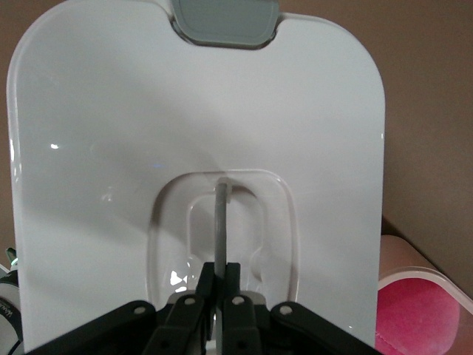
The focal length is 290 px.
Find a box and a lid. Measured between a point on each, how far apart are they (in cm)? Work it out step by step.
Box: at (413, 274), depth ≈ 36.5 cm
Lid: at (148, 111), depth ≈ 17.1 cm
Gap in the image plane ≈ 32.3 cm
Depth gap = 36.5 − 17.1 = 19.4 cm
Distance = √(gap in the image plane² + depth gap²) = √(32.3² + 19.4²) = 37.7 cm
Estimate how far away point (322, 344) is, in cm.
9.1
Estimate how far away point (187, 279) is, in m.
0.191
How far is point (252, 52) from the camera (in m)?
0.177
